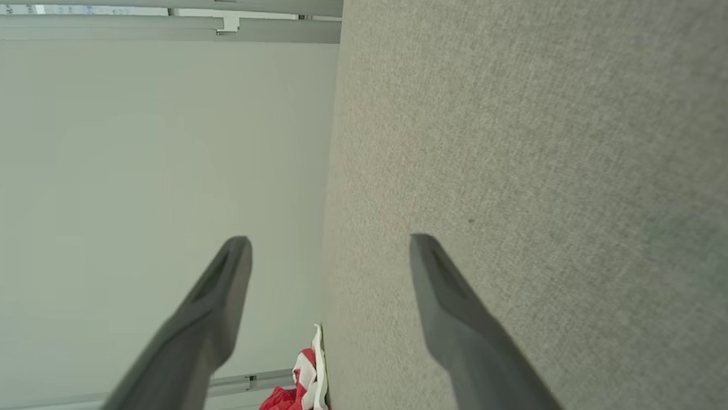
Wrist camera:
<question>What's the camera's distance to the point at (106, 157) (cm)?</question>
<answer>I'd estimate 70.7 centimeters.</answer>
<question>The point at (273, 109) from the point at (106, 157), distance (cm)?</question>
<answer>About 33.0 centimeters, straight-line.</answer>
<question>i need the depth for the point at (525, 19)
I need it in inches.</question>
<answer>The camera is 6.0 inches from the point at (525, 19).</answer>
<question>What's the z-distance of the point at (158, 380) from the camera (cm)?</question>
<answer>Roughly 6.3 centimeters from the viewpoint.</answer>
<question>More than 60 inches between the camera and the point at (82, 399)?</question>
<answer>no</answer>
